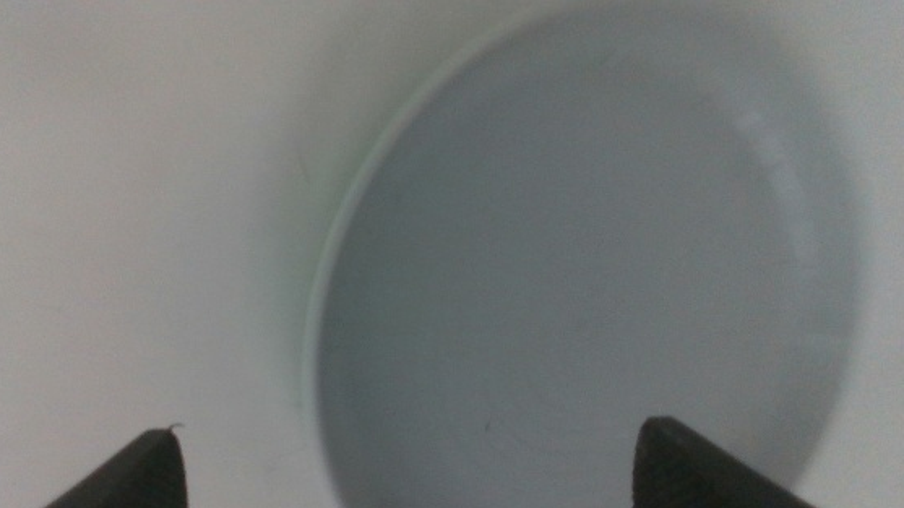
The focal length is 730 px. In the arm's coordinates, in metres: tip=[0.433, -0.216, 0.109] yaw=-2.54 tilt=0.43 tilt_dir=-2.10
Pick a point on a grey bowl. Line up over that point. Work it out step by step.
Grey bowl: pixel (578, 307)
Where the gripper would land: (278, 345)
Error right in the image: about 0.093 m
Error up in the image: about 0.000 m
Image right, in the arm's axes = (cos(yaw), sin(yaw)) = (cos(-2.54), sin(-2.54)) = (-0.824, -0.566)
Image up, in the arm's axes = (-sin(yaw), cos(yaw)) = (0.566, -0.824)
Move = error right * image right + error up * image up = 0.093 * (-0.824, -0.566) + 0.000 * (0.566, -0.824) = (-0.077, -0.053) m
New position = tip + move = (0.433, -0.216) + (-0.077, -0.053) = (0.356, -0.269) m
Distance to move = sqrt((-0.077)^2 + (-0.053)^2) = 0.093 m
Lined up to begin with (within 0.02 m)? 0.093 >= 0.02, so no
